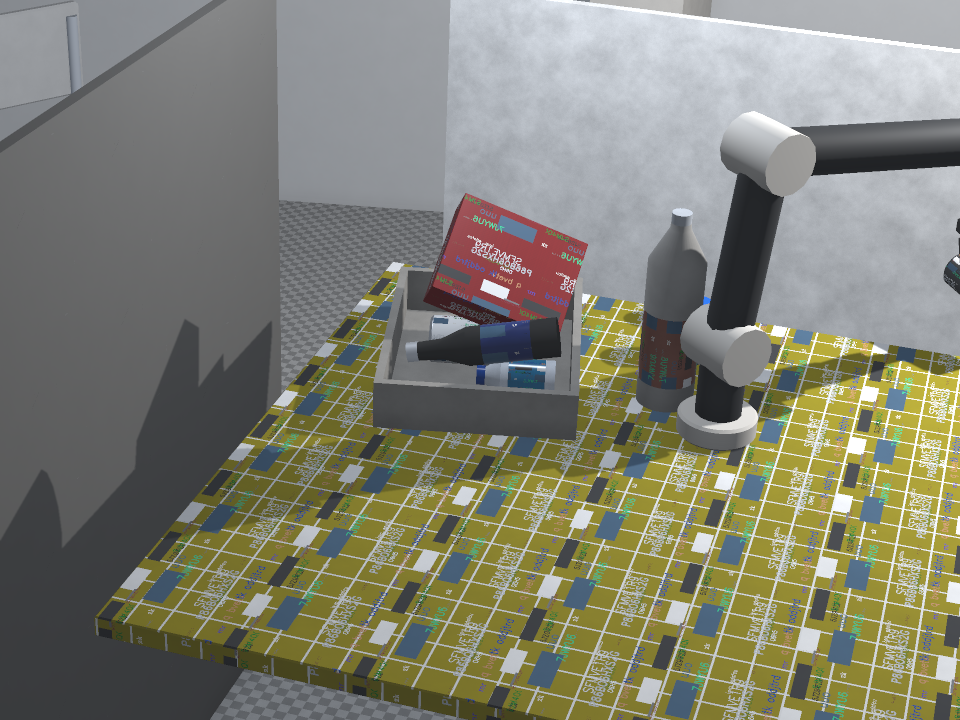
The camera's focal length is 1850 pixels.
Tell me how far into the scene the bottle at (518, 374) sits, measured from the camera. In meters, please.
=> ~2.78 m.
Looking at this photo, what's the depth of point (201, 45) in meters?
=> ~2.83 m.
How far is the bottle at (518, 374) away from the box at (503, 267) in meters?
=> ~0.17 m.
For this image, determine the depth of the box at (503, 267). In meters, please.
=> ~2.84 m.
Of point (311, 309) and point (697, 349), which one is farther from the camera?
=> Point (311, 309).
